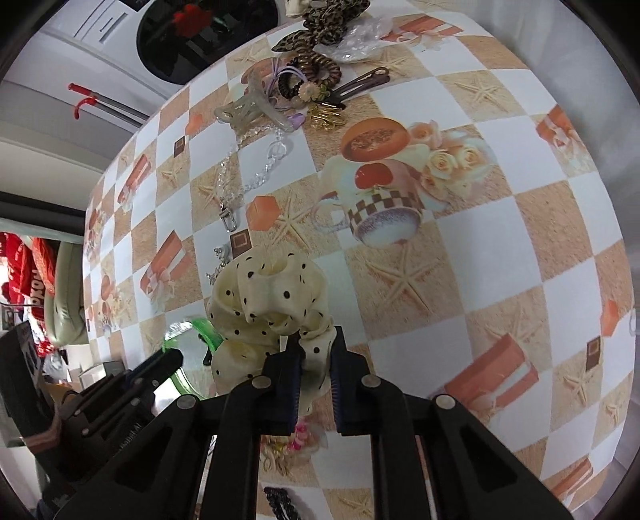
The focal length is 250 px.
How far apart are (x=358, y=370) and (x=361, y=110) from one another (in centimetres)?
18.7

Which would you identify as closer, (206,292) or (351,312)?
(351,312)

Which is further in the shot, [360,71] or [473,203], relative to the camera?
[360,71]

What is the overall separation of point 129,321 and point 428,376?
34.3 cm

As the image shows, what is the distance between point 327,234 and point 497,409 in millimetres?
177

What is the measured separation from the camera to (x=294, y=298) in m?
0.094

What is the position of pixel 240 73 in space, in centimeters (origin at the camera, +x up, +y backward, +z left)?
(24.3, -21.5, 8.9)

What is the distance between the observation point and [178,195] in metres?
0.231

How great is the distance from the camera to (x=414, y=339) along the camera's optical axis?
0.143 metres

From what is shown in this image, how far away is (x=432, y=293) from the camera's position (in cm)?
14.2

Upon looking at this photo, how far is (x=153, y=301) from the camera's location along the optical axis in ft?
0.771

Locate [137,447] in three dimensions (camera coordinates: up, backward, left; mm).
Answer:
(-46, -40, 47)

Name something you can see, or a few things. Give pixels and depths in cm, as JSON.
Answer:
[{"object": "cream polka-dot scrunchie", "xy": [272, 296], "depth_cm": 9.2}]

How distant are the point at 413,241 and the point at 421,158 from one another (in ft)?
0.201

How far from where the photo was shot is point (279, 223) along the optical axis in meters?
0.182

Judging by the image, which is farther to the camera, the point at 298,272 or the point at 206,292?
the point at 206,292

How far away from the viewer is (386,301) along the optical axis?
152 millimetres

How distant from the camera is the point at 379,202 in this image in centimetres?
15.7
